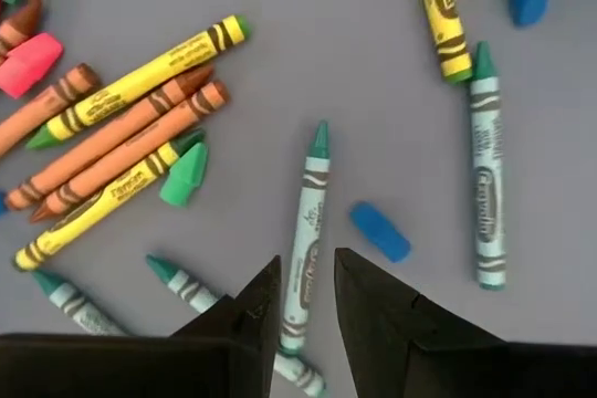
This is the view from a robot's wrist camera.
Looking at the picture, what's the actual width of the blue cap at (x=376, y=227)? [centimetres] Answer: 1.1 cm
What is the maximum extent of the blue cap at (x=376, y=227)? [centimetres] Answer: 2.7 cm
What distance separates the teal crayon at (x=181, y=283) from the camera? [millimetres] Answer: 141 mm
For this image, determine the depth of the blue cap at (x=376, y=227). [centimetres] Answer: 13.4 cm
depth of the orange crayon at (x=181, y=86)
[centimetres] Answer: 12.5 cm
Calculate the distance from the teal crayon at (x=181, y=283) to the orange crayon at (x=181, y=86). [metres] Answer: 0.074 m
